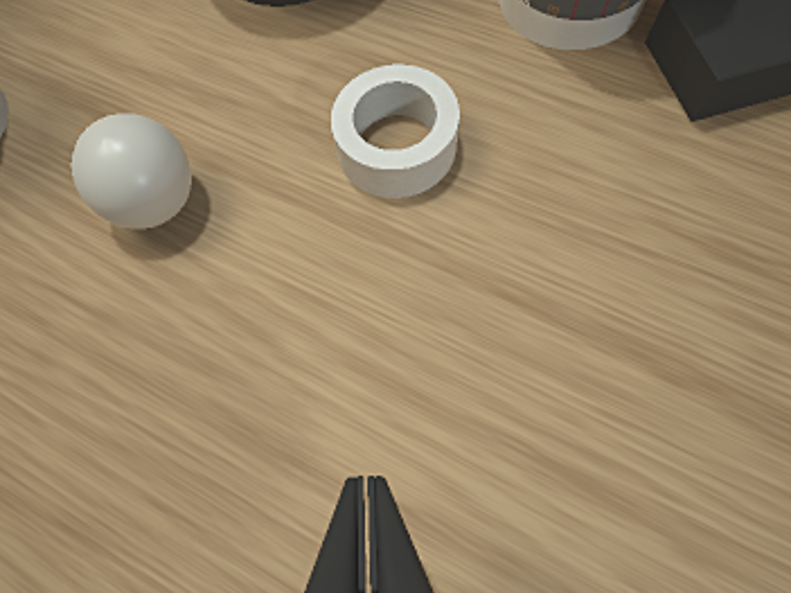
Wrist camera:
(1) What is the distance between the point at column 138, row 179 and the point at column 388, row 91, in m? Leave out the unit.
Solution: 0.102
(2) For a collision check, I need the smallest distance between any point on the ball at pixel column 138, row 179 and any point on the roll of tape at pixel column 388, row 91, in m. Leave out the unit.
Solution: 0.056
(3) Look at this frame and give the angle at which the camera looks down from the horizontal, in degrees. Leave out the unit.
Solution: 67
